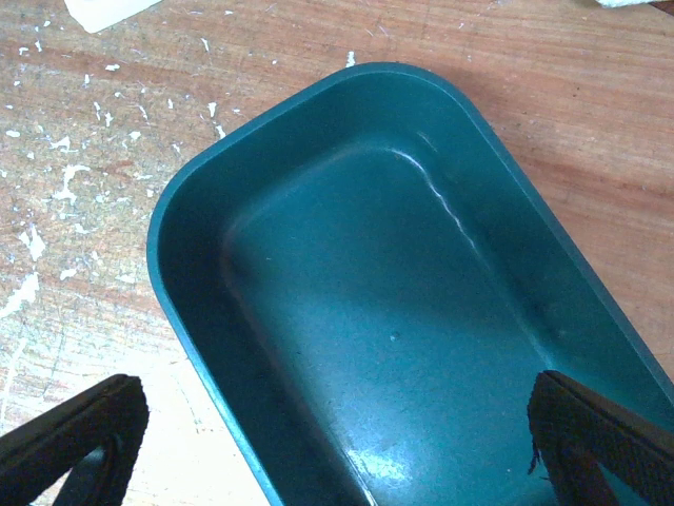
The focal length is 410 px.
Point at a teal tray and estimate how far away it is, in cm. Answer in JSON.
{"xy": [371, 285], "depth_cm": 23.6}
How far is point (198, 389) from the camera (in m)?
0.24
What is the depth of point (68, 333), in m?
0.24
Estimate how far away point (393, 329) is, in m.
0.23
